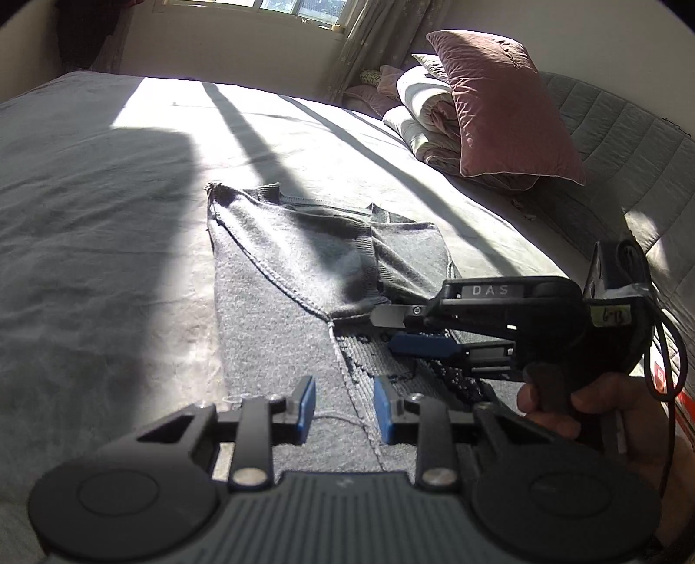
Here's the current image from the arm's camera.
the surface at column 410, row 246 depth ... 431 mm
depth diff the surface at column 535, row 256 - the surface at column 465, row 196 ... -144 mm
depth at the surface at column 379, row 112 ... 1563 mm
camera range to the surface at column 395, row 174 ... 698 mm
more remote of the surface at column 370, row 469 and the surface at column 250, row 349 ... the surface at column 250, row 349
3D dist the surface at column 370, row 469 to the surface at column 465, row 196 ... 788 mm
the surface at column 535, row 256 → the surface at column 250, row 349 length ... 676 mm
